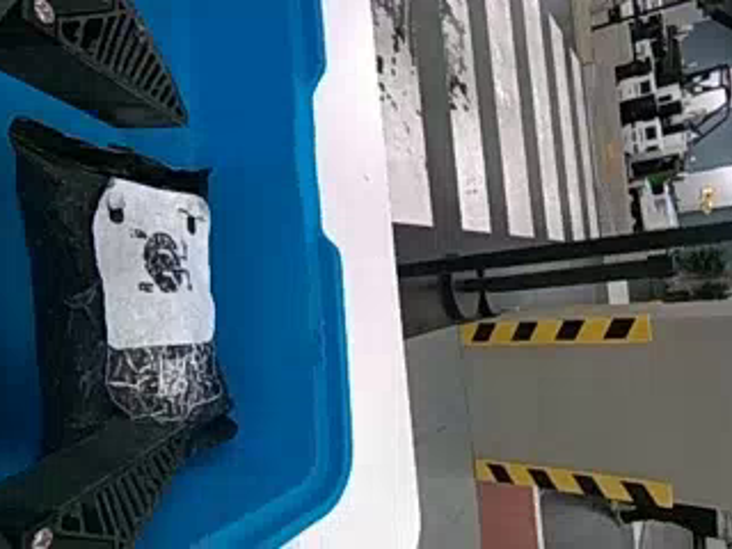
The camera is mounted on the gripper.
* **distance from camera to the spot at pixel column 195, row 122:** 25.2 centimetres
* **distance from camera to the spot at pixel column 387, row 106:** 196.0 centimetres
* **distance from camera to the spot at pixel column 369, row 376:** 38.0 centimetres
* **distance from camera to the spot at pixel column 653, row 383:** 185.1 centimetres
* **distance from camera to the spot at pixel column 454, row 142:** 249.1 centimetres
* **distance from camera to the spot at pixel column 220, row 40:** 25.0 centimetres
